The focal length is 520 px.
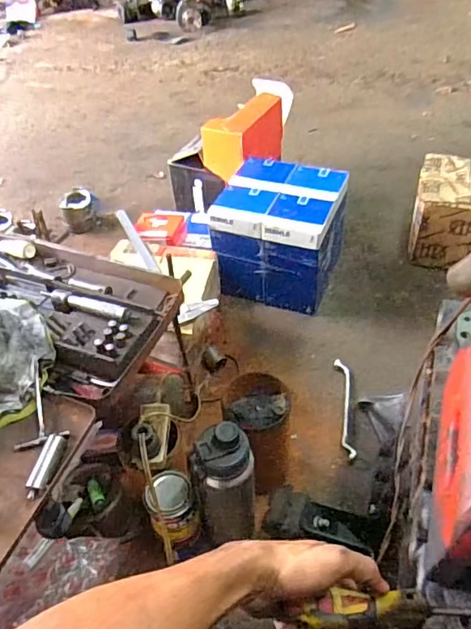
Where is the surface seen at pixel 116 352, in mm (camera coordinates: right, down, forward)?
(-134, 43, 583)

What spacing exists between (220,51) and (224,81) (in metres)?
0.288

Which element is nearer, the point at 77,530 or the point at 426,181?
the point at 77,530

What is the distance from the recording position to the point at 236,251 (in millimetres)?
1115

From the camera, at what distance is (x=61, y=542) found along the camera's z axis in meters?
0.682

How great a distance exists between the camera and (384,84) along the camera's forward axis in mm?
2005

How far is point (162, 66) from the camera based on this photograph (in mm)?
2262

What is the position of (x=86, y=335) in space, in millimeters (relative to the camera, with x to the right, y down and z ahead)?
(-173, 25, 605)

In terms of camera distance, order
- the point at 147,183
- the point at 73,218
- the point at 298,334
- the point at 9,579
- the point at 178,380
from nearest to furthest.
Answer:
the point at 9,579 → the point at 178,380 → the point at 298,334 → the point at 73,218 → the point at 147,183

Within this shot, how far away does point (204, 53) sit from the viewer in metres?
2.305

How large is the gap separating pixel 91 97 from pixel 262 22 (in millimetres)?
1006

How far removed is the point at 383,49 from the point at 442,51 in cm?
23.9

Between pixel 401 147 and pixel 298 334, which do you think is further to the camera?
pixel 401 147

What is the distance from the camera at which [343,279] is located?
123.9 cm

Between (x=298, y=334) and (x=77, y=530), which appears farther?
(x=298, y=334)

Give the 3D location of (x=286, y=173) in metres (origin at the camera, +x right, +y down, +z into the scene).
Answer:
(0.109, -0.305, 1.157)

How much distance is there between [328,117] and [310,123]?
71mm

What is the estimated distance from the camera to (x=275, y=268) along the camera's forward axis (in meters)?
1.113

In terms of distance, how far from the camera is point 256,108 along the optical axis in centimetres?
124.9

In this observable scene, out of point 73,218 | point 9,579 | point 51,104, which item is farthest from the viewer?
point 51,104

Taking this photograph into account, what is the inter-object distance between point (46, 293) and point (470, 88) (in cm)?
182.4

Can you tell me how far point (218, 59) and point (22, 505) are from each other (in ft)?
7.077

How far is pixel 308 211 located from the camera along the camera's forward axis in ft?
3.464
